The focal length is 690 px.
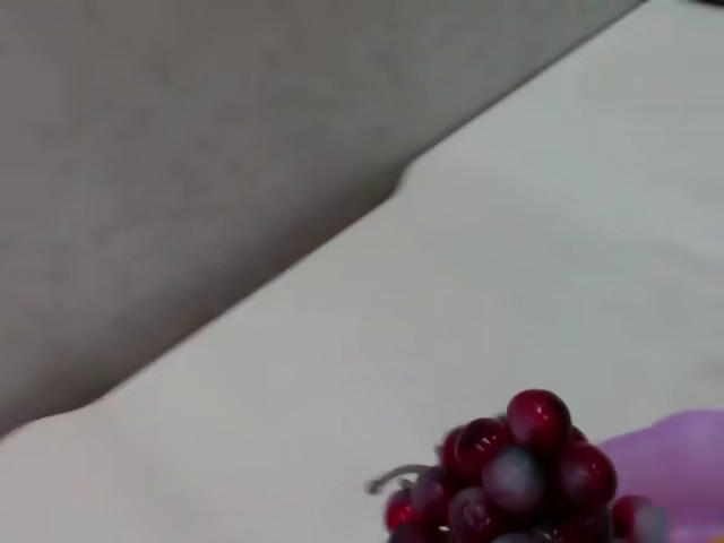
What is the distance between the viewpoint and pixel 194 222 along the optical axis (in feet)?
1.82

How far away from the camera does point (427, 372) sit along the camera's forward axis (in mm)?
504

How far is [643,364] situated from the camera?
479 millimetres

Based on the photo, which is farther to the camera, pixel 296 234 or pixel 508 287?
pixel 296 234

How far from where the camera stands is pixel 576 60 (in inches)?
29.88

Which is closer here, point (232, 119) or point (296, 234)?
point (232, 119)

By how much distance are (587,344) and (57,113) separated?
1.291 feet

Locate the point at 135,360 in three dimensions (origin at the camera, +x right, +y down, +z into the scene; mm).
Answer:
(-187, 73, 590)

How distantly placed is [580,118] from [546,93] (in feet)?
0.19

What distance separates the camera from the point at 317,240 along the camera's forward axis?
651 mm

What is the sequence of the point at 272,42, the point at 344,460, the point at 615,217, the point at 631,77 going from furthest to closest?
the point at 631,77 > the point at 615,217 > the point at 272,42 > the point at 344,460

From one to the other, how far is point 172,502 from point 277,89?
0.31 meters

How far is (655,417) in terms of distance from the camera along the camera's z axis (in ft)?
1.47

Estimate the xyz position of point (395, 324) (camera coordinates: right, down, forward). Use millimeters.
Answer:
(32, 39, 541)

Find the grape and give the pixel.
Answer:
(516, 474)

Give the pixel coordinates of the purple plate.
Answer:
(666, 454)

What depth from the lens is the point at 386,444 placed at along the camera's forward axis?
46.8 cm

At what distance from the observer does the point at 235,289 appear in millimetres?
619

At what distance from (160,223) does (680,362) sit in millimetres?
391
